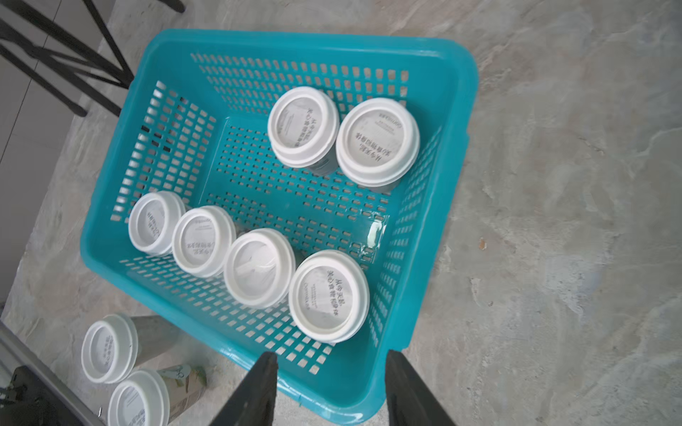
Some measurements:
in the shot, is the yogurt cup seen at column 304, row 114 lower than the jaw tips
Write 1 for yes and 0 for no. 0.
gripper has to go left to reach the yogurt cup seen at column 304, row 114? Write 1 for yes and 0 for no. 1
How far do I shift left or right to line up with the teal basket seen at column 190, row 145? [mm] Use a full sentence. The left/right gap between the gripper fingers and the teal basket seen at column 190, row 145 measures 202 mm left.
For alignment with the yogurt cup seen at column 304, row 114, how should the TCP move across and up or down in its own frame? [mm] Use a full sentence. The in-plane displacement from the gripper axis to the yogurt cup seen at column 304, row 114 amounts to 30 mm left and 72 mm up.
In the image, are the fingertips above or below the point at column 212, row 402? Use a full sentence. The fingertips appear above the point at column 212, row 402 in the image.
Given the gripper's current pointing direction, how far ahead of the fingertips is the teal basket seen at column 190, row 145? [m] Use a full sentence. In the pointing direction, the distance still to close between the jaws and the teal basket seen at column 190, row 145 is 0.283 m.
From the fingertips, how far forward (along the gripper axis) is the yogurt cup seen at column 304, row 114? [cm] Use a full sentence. For the fingertips to be even with the yogurt cup seen at column 304, row 114, the arm must advance 19.7 cm.
